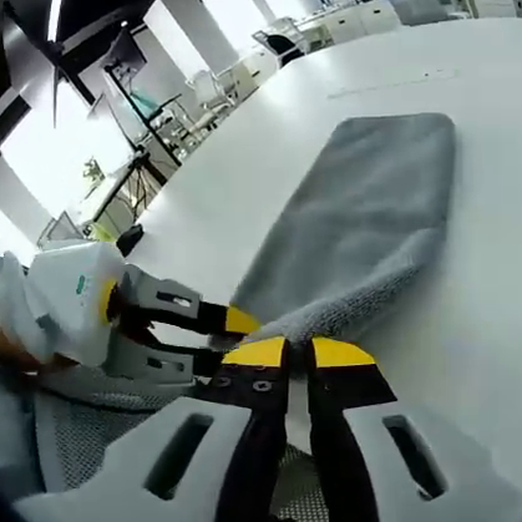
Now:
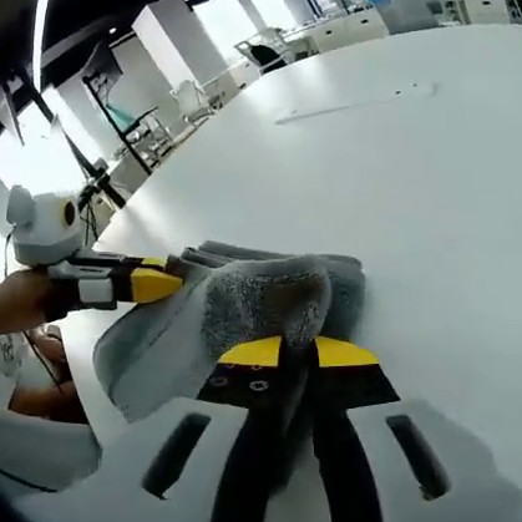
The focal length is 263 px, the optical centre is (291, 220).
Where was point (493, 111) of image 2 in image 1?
[498, 89]
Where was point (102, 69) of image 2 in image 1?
[124, 58]
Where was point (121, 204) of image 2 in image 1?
[161, 182]
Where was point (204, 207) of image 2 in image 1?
[277, 160]
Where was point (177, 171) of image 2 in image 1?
[229, 141]
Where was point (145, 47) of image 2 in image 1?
[157, 39]
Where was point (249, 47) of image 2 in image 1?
[265, 37]
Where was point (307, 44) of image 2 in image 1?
[320, 33]
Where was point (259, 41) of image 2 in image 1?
[274, 31]
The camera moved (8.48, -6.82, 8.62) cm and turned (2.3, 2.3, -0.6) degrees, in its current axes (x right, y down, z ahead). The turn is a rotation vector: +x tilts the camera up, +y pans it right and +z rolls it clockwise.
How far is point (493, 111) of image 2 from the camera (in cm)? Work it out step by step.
Same point in image 1: (498, 89)
Lens distortion: too large to triangulate
Depth ~ 22.6 cm
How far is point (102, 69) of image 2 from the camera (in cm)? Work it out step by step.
Same point in image 1: (124, 58)
Lens distortion: too large to triangulate
Depth ~ 129.4 cm
